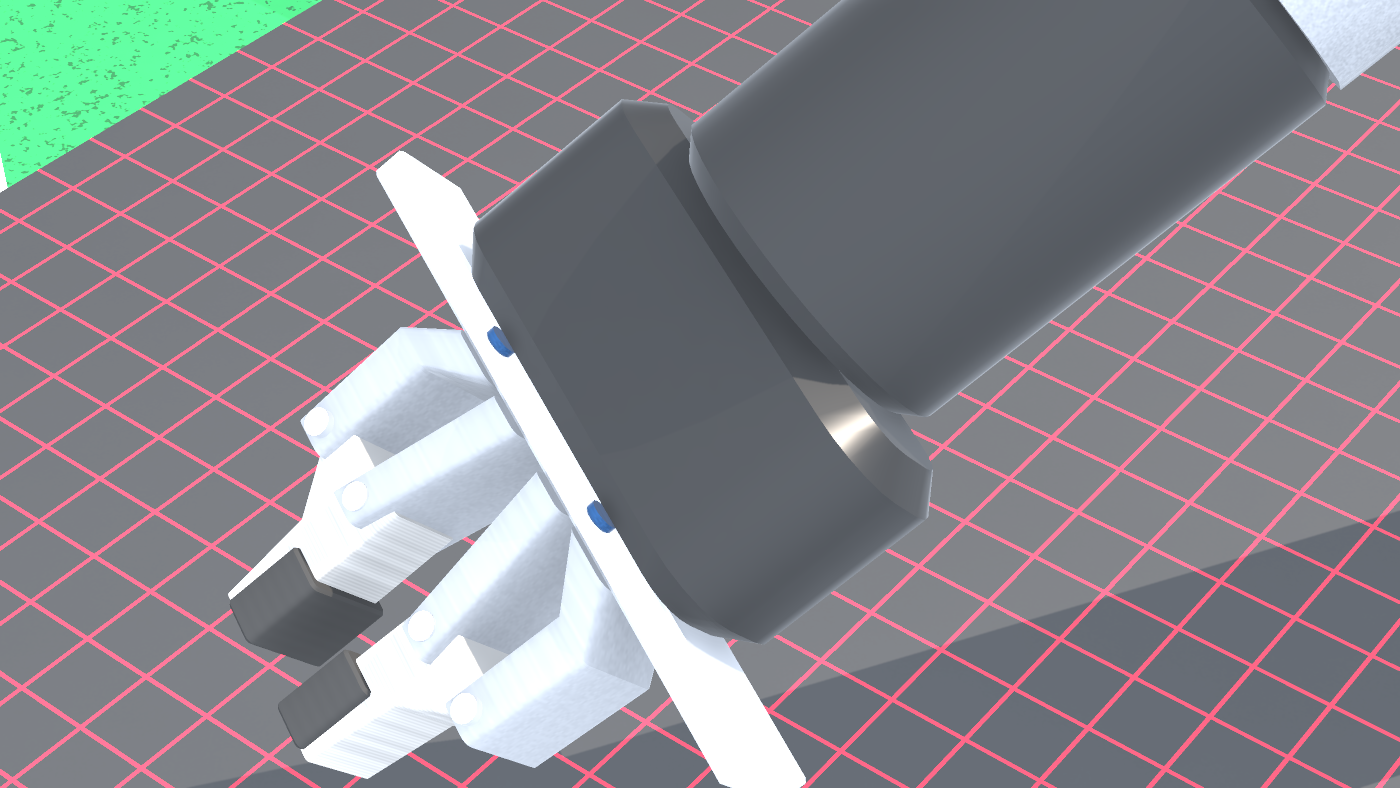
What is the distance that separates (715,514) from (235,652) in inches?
8.44

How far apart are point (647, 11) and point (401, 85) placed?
2.95 inches

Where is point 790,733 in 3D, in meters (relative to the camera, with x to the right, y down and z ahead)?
(0.018, 0.068, 0.530)

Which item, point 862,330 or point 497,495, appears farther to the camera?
point 497,495

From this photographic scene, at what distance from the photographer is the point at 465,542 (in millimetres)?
572

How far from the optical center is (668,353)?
371mm

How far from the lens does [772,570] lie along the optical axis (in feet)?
1.19

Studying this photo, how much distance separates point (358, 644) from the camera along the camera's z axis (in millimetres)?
549

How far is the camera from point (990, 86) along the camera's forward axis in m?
0.35

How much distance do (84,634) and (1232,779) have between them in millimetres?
236

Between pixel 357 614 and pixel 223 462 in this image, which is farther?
pixel 223 462

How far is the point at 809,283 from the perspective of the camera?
35.5 cm

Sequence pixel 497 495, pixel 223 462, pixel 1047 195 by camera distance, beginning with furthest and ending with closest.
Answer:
pixel 223 462, pixel 497 495, pixel 1047 195

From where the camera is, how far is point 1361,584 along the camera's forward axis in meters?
0.56

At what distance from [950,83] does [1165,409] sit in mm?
270

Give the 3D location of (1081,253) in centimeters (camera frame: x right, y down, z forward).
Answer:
(5.2, -1.9, 35.9)

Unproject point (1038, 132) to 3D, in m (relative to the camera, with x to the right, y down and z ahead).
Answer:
(0.045, -0.034, 0.348)

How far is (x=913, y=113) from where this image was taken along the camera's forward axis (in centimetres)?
35.1

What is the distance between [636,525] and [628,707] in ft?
0.57

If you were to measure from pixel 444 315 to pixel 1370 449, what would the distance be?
0.713ft

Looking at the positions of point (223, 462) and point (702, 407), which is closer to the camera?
point (702, 407)

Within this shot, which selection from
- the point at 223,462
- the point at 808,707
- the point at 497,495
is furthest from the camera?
the point at 223,462

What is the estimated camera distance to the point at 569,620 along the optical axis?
37.2 centimetres
